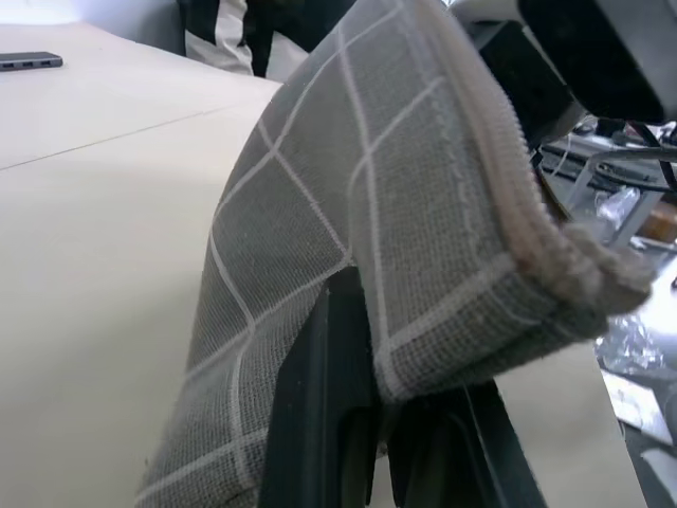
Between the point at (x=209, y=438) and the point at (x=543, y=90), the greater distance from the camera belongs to the point at (x=543, y=90).
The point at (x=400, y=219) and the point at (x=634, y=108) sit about 8.8cm from each other.
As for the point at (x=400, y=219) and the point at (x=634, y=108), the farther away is the point at (x=634, y=108).
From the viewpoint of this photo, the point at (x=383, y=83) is 8.6cm away.
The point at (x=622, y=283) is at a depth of 6.3cm.
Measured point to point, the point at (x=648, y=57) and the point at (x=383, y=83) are 6.8cm apart.
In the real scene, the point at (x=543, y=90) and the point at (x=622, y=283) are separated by 9.8cm, point to point.
